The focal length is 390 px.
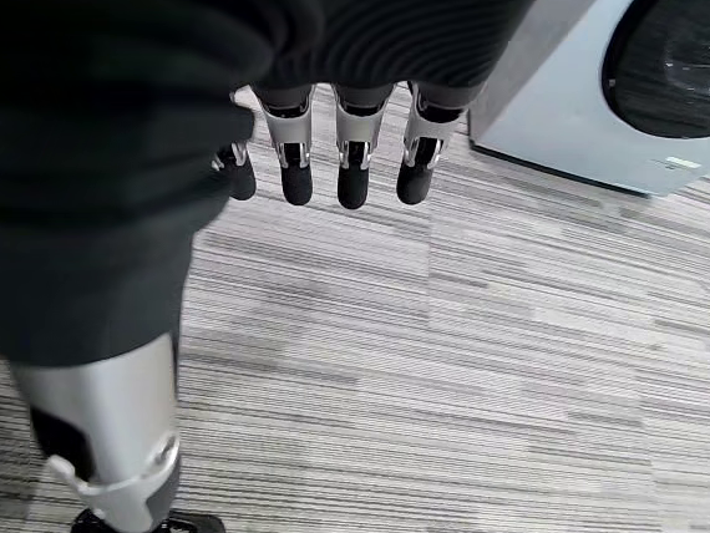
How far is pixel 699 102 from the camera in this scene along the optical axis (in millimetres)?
752

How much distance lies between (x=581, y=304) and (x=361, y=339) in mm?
485

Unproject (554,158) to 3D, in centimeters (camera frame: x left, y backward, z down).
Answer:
(-44.9, -93.5, -24.3)

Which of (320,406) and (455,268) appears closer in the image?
(320,406)

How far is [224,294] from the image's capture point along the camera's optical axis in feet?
2.076

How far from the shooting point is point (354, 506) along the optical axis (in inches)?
22.00

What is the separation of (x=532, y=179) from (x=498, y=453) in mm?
611

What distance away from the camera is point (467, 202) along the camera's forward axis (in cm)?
86.2

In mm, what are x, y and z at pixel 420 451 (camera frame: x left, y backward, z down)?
(-101, -618, 292)

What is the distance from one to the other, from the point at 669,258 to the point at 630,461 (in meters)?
0.508

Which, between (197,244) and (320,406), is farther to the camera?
(197,244)

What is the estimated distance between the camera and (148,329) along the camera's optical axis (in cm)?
6.0

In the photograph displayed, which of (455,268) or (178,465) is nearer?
(178,465)

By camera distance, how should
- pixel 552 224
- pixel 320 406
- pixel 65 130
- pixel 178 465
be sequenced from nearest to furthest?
1. pixel 65 130
2. pixel 178 465
3. pixel 320 406
4. pixel 552 224

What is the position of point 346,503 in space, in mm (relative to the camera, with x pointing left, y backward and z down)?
(13, -557, 343)

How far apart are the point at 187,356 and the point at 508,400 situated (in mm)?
546

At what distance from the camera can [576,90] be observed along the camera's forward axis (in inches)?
30.50

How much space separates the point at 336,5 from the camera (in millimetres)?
65

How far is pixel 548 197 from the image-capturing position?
0.940 m

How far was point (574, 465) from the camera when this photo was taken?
69.0cm

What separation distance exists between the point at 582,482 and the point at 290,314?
56.9cm

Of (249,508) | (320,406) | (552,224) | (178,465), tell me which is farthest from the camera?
(552,224)

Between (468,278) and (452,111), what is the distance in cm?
70.0
